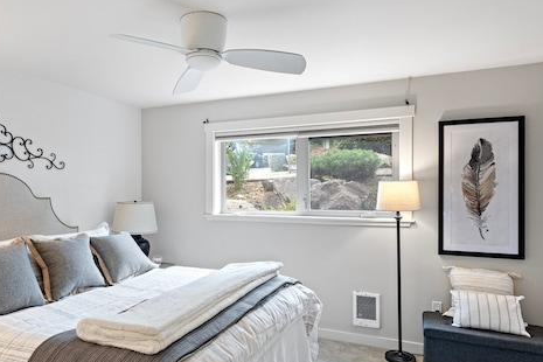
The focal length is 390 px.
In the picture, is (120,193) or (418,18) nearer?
(418,18)

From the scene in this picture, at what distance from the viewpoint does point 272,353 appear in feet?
7.14

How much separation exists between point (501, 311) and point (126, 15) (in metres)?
3.08

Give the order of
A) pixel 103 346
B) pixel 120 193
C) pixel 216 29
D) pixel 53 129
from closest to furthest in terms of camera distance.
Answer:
pixel 103 346
pixel 216 29
pixel 53 129
pixel 120 193

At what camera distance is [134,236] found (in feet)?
13.0

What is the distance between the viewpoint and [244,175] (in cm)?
416

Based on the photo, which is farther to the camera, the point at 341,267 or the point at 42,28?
the point at 341,267

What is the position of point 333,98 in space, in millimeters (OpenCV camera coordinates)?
(561, -759, 3676)

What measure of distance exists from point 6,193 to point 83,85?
119 centimetres

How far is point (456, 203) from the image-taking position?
3.26 meters

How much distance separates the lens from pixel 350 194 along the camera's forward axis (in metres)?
3.74

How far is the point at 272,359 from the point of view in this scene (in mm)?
2168

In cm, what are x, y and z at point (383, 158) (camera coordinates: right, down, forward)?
(101, -20, 365)

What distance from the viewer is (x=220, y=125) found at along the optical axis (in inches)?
159

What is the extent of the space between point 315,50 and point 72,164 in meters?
2.40

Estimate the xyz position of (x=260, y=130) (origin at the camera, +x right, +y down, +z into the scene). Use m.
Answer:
(-0.12, -0.51, 3.93)

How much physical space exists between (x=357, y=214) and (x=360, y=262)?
17.3 inches

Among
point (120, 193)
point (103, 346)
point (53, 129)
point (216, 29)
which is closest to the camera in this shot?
point (103, 346)

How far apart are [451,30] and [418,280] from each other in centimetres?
199

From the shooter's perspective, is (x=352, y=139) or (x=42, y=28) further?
(x=352, y=139)

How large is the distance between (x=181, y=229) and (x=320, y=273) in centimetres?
158

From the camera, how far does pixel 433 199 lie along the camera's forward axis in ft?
11.0

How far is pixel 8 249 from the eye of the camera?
2.23 m
